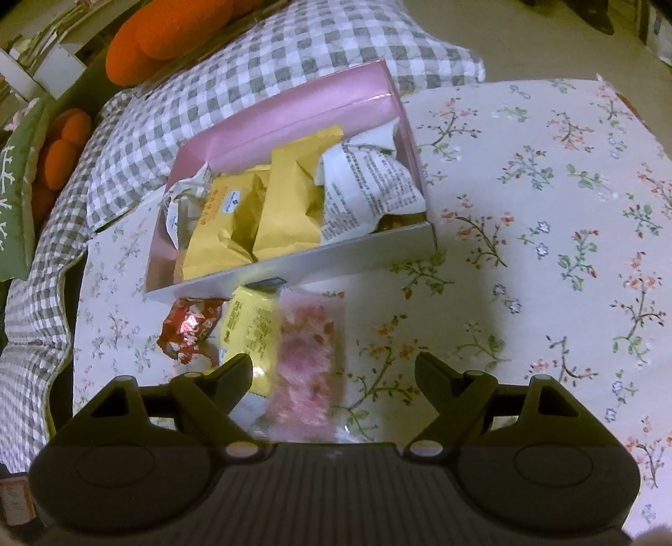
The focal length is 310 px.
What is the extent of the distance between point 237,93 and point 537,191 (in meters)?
0.309

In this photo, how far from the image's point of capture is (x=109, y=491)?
0.116 feet

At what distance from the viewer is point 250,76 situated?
277 millimetres

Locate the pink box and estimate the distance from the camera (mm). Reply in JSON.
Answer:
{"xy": [293, 109], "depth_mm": 288}

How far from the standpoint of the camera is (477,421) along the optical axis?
2.62 inches

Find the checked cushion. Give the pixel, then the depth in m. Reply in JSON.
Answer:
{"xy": [274, 55], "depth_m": 0.269}

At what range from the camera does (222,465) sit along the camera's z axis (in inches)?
1.98

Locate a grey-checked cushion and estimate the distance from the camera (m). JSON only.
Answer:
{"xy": [260, 70], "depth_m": 0.273}

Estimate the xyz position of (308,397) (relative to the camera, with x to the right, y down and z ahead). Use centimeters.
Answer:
(-1.5, 6.9, 18.4)

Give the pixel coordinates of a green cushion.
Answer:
(16, 202)

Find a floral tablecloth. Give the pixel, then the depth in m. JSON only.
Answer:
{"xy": [547, 210], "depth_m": 0.184}

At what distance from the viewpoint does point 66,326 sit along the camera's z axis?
0.334 m

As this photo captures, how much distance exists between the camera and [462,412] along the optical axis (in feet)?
0.227

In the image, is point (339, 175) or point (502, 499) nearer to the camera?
point (502, 499)

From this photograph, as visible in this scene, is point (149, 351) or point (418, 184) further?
point (149, 351)

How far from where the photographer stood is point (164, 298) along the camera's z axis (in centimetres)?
25.1

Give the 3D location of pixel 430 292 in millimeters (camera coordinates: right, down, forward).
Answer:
(64, 5, 197)

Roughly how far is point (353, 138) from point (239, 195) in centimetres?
10.8

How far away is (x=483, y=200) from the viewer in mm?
204

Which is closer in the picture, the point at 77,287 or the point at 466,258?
the point at 466,258

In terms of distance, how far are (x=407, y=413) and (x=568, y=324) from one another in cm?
11.9

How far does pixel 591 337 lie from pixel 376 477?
0.610 feet
